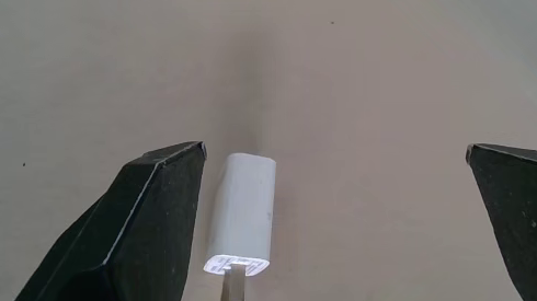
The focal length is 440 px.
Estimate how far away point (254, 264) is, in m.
0.182
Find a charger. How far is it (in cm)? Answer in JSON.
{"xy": [239, 215], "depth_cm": 18.4}
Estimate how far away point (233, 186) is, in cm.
19.0
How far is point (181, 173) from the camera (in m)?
0.087
